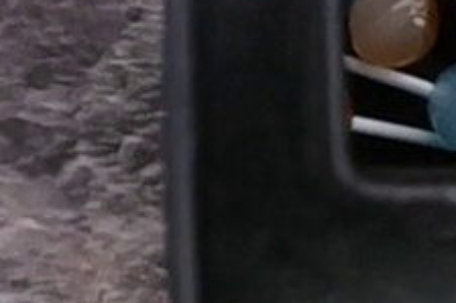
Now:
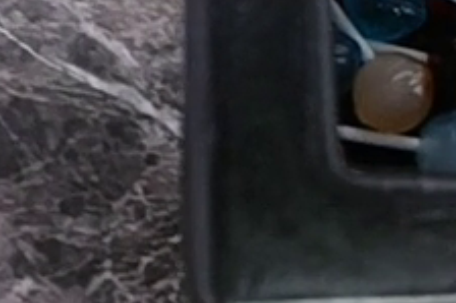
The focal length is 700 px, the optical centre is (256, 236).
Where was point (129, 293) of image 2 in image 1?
[109, 183]
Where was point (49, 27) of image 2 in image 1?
out of view
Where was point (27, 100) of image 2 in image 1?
out of view
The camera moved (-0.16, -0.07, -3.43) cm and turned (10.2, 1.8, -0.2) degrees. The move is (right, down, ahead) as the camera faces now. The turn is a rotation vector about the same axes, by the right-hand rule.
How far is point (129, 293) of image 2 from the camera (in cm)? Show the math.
Match in image 1: (109, 183)
Lens distortion: small
Corrected for the turn = (109, 183) rotated by (-10.2, -1.8, 0.2) degrees = (85, 307)
Shift in x = 85 - 129 = -44 px
Pixels from centre = 85 - 256 = -171 px
Depth = (focal length × move right - pixels from centre × move ahead) / shift = (700 × (-0.16) - (-171) × (-3.43)) / (-44) = (-112 - 586.53) / (-44) = -698.53 / (-44) = 15.9 cm
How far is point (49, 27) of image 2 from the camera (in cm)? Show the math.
Match in image 1: out of view, so can't triangulate
Depth ≈ 16.4 cm
